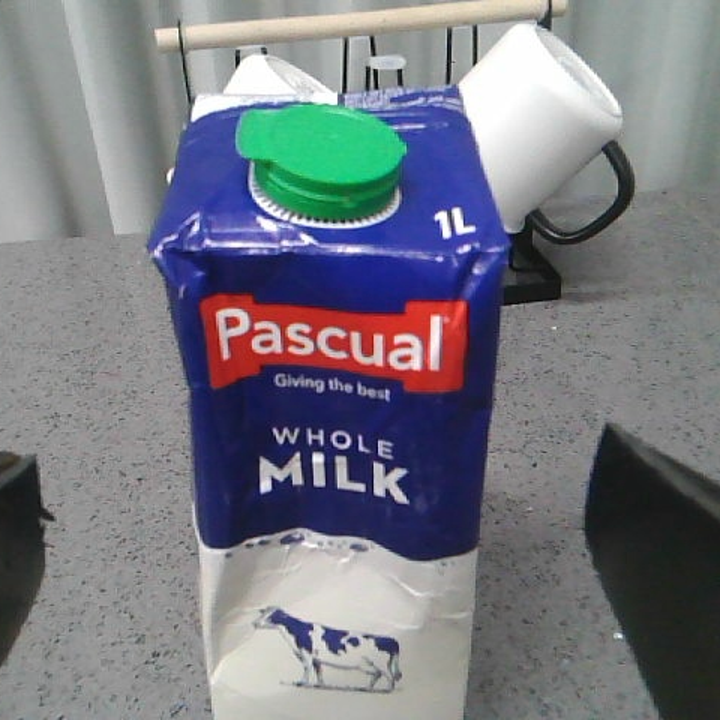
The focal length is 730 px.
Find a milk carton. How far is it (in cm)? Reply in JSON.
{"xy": [329, 240], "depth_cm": 14.3}
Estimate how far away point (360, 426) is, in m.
0.160
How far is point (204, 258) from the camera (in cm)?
14.3
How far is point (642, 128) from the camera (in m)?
0.623
